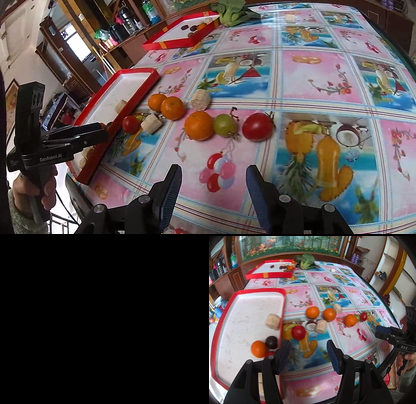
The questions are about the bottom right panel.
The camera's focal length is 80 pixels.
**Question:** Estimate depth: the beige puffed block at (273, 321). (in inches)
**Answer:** 6.1 in.

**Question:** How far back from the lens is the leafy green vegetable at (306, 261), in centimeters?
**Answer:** Approximately 35.5 cm.

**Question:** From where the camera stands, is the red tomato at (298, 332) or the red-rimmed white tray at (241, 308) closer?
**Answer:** The red tomato is nearer.

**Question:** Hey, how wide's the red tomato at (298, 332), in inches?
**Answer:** That'd be about 1.2 in.

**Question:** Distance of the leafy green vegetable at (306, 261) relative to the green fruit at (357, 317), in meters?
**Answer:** Best guess: 0.384 m.

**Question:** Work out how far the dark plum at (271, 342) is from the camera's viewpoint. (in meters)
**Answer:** Approximately 0.140 m.

